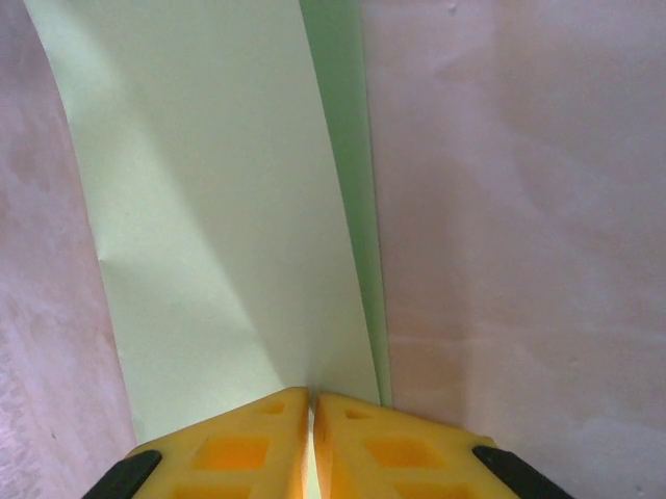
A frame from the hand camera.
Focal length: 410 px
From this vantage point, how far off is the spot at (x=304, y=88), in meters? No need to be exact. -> 0.07
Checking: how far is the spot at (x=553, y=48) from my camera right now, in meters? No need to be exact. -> 0.05
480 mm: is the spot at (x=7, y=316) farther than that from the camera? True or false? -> false
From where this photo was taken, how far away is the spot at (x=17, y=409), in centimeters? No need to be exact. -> 23
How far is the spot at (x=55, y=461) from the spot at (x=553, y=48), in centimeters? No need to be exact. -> 28
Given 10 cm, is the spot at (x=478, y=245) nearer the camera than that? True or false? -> true
